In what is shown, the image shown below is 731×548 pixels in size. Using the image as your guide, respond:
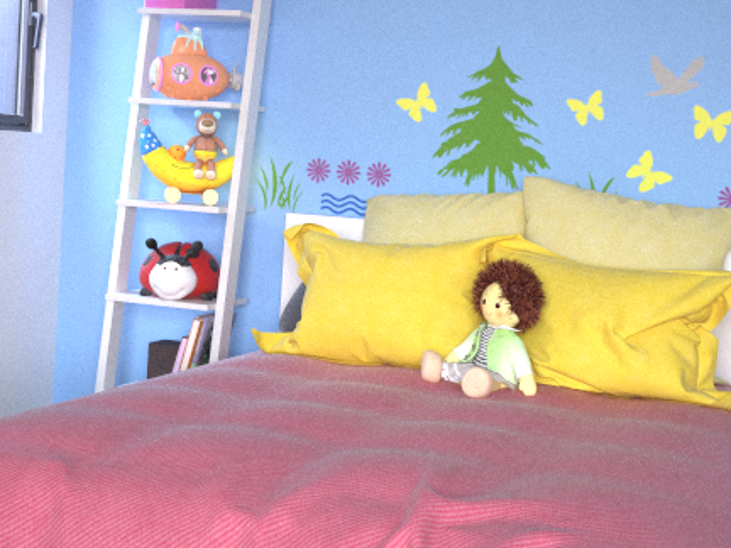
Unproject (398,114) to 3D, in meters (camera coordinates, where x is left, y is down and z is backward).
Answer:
(-0.10, -0.47, -4.45)

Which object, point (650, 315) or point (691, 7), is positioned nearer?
point (650, 315)

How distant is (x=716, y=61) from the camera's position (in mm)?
4145

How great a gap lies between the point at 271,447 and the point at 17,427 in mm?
486

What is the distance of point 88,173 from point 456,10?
1.31 m

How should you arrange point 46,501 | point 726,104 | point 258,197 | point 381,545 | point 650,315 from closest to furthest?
point 381,545 < point 46,501 < point 650,315 < point 726,104 < point 258,197

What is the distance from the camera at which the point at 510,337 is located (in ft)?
11.6

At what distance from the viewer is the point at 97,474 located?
255 cm

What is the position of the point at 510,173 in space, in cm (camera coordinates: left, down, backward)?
(-42, -29, -435)

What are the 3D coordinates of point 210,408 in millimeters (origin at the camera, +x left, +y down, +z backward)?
(319, 277, -3073)

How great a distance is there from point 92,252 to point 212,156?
0.64 metres

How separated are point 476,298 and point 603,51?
3.32 ft

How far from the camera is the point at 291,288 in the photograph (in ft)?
14.8

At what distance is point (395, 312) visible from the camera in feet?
12.3

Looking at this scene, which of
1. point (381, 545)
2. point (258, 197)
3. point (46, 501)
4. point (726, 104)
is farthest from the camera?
point (258, 197)

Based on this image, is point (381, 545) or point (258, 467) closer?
point (381, 545)

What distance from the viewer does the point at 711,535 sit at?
2438 millimetres

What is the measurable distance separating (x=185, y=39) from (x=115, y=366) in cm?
101

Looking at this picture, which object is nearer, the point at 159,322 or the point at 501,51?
the point at 501,51

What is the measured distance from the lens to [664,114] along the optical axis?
420 centimetres

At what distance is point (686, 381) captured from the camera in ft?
11.7

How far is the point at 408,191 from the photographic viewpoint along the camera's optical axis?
4457 millimetres

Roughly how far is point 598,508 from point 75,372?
2.77m
